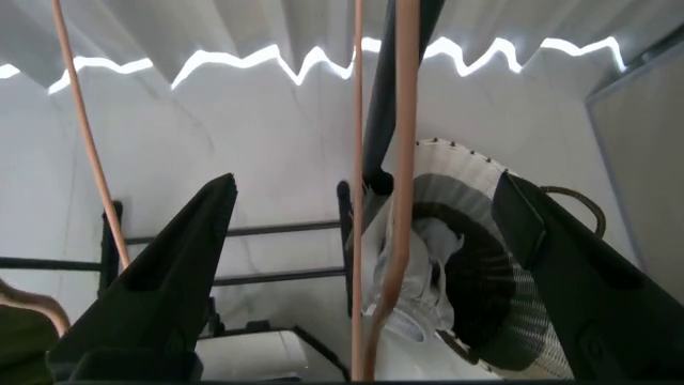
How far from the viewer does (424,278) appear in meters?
0.547

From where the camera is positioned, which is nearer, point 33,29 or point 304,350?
point 304,350

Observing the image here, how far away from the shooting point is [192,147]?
113.1cm

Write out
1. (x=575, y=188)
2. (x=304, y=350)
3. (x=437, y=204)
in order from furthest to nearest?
(x=575, y=188) > (x=437, y=204) > (x=304, y=350)

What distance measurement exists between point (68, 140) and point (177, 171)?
0.386 metres

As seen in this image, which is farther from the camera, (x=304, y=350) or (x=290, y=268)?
(x=290, y=268)

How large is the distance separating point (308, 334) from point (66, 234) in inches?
31.96

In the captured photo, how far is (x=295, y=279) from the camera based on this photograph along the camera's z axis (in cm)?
104.2

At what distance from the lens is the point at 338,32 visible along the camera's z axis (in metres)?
1.029

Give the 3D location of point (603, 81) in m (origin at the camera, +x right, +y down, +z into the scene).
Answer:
(0.916, -0.386, 1.181)

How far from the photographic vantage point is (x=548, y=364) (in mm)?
684

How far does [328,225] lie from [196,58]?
2.366ft

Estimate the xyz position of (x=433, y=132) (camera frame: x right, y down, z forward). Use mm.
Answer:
(312, -203, 1152)

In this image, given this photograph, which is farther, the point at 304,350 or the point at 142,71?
the point at 142,71

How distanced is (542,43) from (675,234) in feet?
2.263

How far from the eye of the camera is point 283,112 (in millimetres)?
1156

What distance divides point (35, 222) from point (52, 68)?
0.505 m

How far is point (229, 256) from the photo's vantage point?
41.37 inches

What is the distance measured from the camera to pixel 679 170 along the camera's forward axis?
933 millimetres

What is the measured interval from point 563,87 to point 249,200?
3.739 feet

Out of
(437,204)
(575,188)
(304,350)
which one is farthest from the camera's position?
(575,188)

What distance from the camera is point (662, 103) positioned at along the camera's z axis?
3.169ft

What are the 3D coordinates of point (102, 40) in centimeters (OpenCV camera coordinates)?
(-73.2, -47.1, 104.9)
